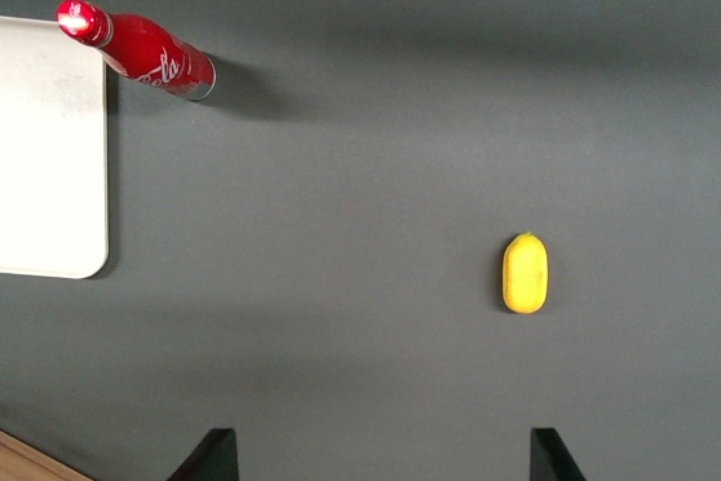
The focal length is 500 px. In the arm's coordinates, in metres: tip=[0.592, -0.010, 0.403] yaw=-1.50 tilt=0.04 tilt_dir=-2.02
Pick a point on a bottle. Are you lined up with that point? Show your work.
Bottle: pixel (135, 45)
Going straight down, the gripper lands at: (390, 261)
Offset right in the image: about -0.196 m
Offset up in the image: about 0.196 m
Image right, in the arm's axes = (cos(yaw), sin(yaw)) = (cos(-1.50), sin(-1.50)) = (0.071, -0.997)
Image up, in the arm's axes = (-sin(yaw), cos(yaw)) = (0.997, 0.071)
Move = offset right * image right + offset up * image up = -0.196 * (0.071, -0.997) + 0.196 * (0.997, 0.071) = (0.181, 0.209) m
Goal = tip + move = (0.592, -0.010) + (0.181, 0.209) = (0.773, 0.199) m
Distance to move = sqrt(0.181^2 + 0.209^2) = 0.276 m
Lined up (within 0.02 m)? 0.276 >= 0.02, so no
